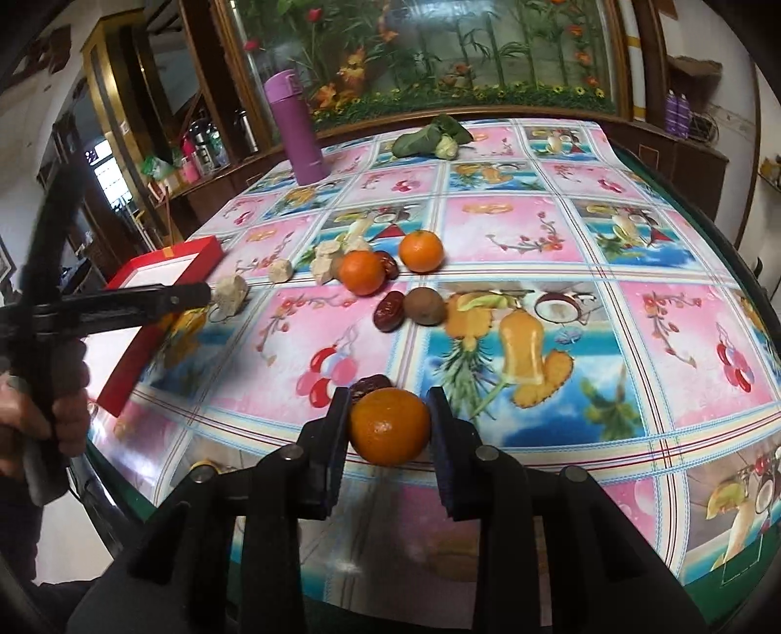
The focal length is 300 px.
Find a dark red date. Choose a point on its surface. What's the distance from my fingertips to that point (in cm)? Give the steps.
Where the fingertips would meet: pixel (389, 404), depth ≈ 12.9 cm
Dark red date: pixel (389, 313), depth ≈ 19.0 cm
Ahead = object depth - fingertip depth = 19.0 - 12.9 = 6.1 cm
Right of the fingertips ≈ 0.1 cm
Down from the fingertips ≈ -4.2 cm
Total distance = √(ahead² + right² + down²) = √(6.1² + 0.1² + (-4.2)²) = 7.4 cm
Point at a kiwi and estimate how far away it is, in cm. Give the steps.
Pixel: (424, 305)
Edges: (403, 306), (445, 306)
Size in pixels = 445 - 403 = 42 px
Physical size ≈ 2.6 cm
Depth = focal length · physical size / size in pixels = 300 · 2.6 / 42 = 18.6 cm
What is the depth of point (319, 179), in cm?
50.2
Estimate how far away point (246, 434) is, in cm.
16.1
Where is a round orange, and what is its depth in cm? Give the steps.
Pixel: (361, 271)
Edges: (339, 273), (385, 273)
Size in pixels = 385 - 339 = 46 px
Physical size ≈ 3.4 cm
Depth = focal length · physical size / size in pixels = 300 · 3.4 / 46 = 22.2 cm
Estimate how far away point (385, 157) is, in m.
0.517
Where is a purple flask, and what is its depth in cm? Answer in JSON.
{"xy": [283, 89], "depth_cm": 36.6}
